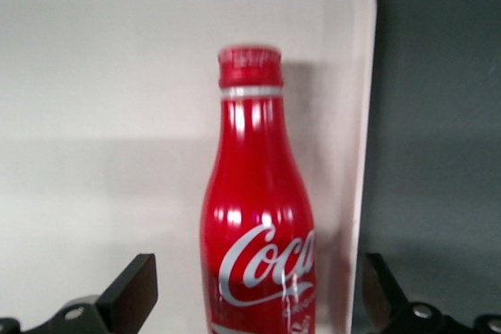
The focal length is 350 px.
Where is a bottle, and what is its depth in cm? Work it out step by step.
Location: (258, 221)
Edges: (204, 204), (308, 200)
Apparent size = √((308 − 204)² + (204 − 200)²) = 104 px
Physical size ≈ 4.5 cm
Distance = focal length × physical size / apparent size = 350 × 4.5 / 104 = 15.1 cm
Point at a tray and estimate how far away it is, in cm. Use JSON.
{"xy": [110, 66], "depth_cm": 21.2}
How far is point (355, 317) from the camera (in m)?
0.196
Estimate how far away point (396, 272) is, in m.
0.190
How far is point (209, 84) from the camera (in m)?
0.201
